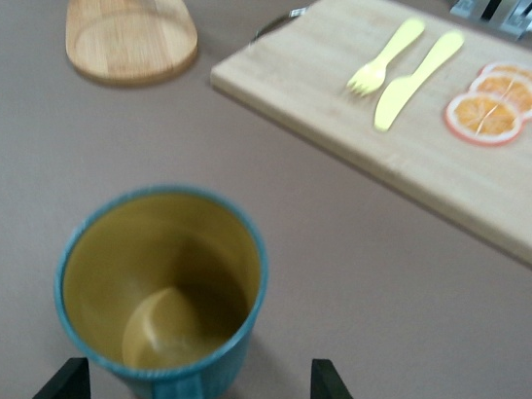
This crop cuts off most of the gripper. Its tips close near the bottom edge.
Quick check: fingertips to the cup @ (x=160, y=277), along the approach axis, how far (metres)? 0.067 m.
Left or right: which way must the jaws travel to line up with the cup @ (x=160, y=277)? Left.
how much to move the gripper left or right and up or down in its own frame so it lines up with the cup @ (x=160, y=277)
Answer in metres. Left 0.028 m, up 0.032 m.
